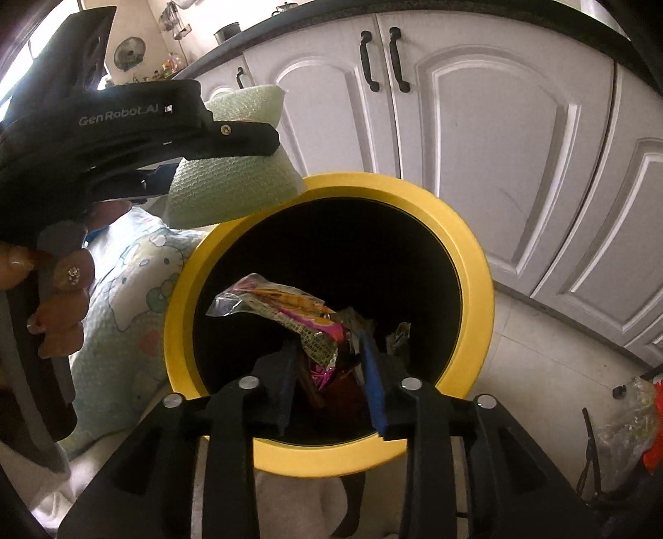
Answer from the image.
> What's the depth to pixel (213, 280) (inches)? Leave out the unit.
9.6
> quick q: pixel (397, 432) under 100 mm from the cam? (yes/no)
yes
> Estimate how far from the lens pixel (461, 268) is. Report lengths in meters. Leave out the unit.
0.171
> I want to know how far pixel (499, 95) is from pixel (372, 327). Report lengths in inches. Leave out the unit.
16.7
